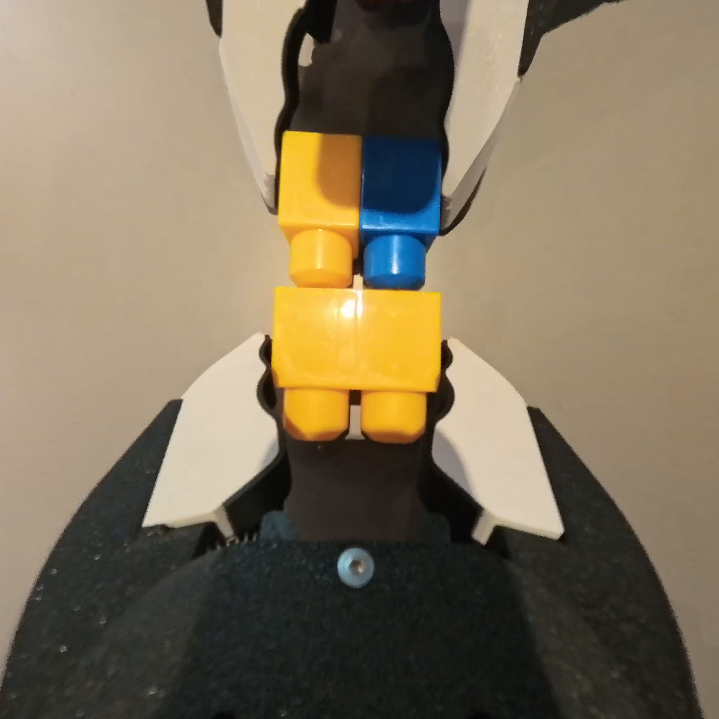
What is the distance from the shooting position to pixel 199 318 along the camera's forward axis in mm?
145

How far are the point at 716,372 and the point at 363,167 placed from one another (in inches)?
7.58

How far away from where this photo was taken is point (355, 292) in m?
0.12

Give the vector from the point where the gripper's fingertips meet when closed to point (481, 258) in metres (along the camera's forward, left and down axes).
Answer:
(0.006, -0.061, -0.040)

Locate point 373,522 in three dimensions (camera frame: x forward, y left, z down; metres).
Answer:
(0.140, -0.006, 0.075)

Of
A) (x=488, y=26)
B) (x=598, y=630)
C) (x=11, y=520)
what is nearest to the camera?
(x=598, y=630)

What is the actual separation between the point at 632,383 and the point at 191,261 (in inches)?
8.72

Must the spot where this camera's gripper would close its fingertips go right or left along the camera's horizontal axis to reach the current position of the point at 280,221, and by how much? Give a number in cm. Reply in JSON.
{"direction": "left", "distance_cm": 3.0}

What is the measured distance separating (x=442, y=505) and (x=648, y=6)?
0.27 metres

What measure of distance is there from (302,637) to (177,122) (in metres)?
0.21

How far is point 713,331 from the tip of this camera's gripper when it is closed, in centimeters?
17.5

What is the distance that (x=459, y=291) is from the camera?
148mm

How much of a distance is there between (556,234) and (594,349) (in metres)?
0.06

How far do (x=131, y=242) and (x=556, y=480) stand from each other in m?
0.19

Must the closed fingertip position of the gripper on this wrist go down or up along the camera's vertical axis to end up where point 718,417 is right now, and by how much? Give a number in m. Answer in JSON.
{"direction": "down", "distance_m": 0.038}

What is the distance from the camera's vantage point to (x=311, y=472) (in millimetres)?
141

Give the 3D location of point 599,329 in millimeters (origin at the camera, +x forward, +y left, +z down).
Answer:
(147, -117, -15)

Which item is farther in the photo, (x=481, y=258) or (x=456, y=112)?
(x=481, y=258)

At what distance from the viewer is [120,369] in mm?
142

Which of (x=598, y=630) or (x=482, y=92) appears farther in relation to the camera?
(x=482, y=92)

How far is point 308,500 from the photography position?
5.50 inches

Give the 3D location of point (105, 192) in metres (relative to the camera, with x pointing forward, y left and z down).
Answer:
(0.148, 0.125, -0.082)

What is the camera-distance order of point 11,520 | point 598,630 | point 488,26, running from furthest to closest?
point 11,520 > point 488,26 > point 598,630

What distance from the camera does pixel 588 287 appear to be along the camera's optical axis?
0.488 ft

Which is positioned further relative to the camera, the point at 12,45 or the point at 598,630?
the point at 12,45

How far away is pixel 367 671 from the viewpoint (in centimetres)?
3.9

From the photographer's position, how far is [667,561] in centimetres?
14.0
